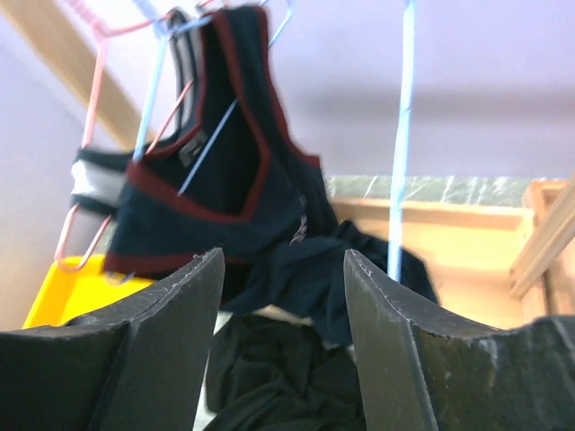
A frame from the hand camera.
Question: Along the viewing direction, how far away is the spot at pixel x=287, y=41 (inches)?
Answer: 21.4in

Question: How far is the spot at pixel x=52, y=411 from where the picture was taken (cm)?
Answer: 5.0cm

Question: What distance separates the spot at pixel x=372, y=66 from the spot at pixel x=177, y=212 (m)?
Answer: 0.393m

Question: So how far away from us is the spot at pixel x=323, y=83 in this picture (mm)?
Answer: 597mm

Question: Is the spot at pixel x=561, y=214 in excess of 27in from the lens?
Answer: No

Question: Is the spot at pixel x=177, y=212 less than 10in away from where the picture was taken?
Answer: No

